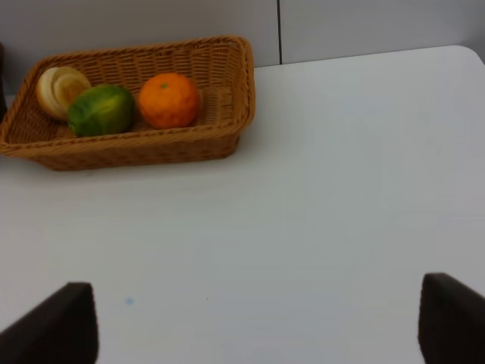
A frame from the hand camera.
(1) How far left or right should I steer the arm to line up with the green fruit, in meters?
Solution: Left: 0.163 m
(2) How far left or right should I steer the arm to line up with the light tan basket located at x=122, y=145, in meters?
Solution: Left: 0.128 m
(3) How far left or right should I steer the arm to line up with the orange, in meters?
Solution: Left: 0.088 m
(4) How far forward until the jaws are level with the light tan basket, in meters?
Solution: Roughly 0.359 m
